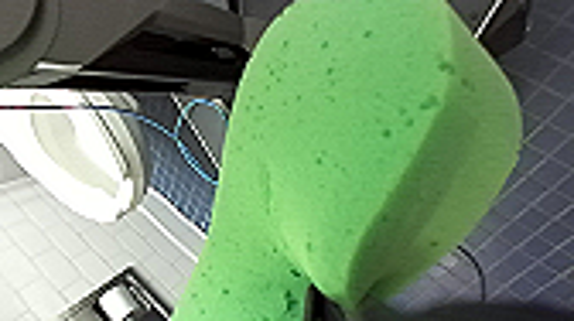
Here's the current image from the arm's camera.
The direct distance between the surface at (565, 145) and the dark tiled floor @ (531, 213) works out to 153 mm.
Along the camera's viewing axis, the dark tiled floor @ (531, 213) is 614 mm out.
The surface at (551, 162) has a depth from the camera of 568 mm.
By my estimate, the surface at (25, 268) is 1005 mm from the camera.
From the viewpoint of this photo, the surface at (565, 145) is 549 mm away.
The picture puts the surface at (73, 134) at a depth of 907 mm.
